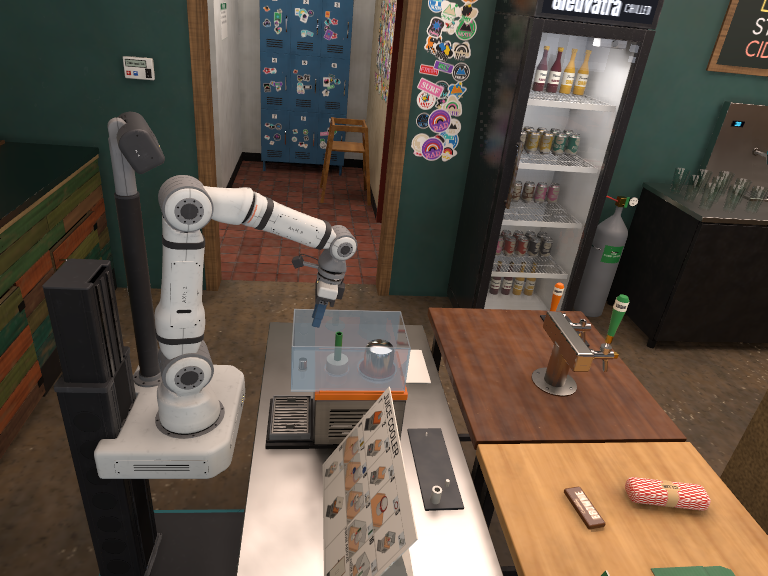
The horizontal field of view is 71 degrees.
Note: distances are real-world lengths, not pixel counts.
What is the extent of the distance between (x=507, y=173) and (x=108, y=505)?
7.375 feet

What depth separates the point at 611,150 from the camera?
278.9cm

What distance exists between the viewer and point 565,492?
1.306m

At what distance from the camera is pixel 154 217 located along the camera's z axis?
3.322m

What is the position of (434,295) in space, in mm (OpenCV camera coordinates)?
(355, 53, 3814)

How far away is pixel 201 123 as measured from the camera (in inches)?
121.24

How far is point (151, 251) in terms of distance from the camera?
3424mm

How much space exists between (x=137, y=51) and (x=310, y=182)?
2.971 metres

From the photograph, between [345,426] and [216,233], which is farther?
[216,233]

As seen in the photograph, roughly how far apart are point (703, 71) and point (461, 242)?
1.763 metres

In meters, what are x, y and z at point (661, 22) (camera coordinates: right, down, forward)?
(1.589, -1.520, 3.107)

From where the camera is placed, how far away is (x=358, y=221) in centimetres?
493.9

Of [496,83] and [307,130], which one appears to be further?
[307,130]

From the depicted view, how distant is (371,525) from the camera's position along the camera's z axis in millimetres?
1091

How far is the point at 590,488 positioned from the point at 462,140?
94.97 inches

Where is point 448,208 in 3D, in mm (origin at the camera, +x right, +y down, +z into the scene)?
(417, -514, 3510)

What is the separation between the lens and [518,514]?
1.247m

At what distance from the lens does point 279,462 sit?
4.657 feet

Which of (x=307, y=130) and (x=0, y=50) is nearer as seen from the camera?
(x=0, y=50)

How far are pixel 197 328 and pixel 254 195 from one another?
0.327 m

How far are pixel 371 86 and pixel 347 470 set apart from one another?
5.181m

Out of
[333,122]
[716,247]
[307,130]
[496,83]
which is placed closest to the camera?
[496,83]

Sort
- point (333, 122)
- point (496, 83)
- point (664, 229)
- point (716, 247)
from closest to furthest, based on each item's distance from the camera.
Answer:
point (496, 83) → point (716, 247) → point (664, 229) → point (333, 122)
